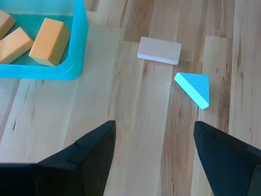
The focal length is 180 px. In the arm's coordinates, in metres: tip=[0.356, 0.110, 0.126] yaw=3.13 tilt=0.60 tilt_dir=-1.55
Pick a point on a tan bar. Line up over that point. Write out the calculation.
Tan bar: at (46, 43)
Where the gripper would land: (152, 138)
Offset right in the picture ≈ -0.143 m
Offset up in the picture ≈ 0.126 m
Picture right, in the arm's axes = (cos(yaw), sin(yaw)) = (cos(3.13), sin(3.13)) = (-1.000, 0.012)
Picture up, in the arm's axes = (-sin(yaw), cos(yaw)) = (-0.012, -1.000)
Move = offset right × picture right + offset up × picture up = -0.143 × (-1.000, 0.012) + 0.126 × (-0.012, -1.000) = (0.141, -0.128) m
Target = tip + move = (0.356, 0.110) + (0.141, -0.128) = (0.497, -0.018) m
Length of the move = √(0.141² + (-0.128)²) = 0.190 m
Lined up already (within 0.02 m)? 0.190 ≥ 0.02, so no
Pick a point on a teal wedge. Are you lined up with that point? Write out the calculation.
Teal wedge: at (195, 89)
Where the gripper would land: (152, 138)
Offset right in the picture ≈ 0.055 m
Offset up in the picture ≈ 0.061 m
Picture right, in the arm's axes = (cos(yaw), sin(yaw)) = (cos(3.13), sin(3.13)) = (-1.000, 0.012)
Picture up, in the arm's axes = (-sin(yaw), cos(yaw)) = (-0.012, -1.000)
Move = offset right × picture right + offset up × picture up = 0.055 × (-1.000, 0.012) + 0.061 × (-0.012, -1.000) = (-0.056, -0.060) m
Target = tip + move = (0.356, 0.110) + (-0.056, -0.060) = (0.300, 0.050) m
Length of the move = √((-0.056)² + (-0.060)²) = 0.082 m
Lined up (within 0.02 m)? 0.082 ≥ 0.02, so no
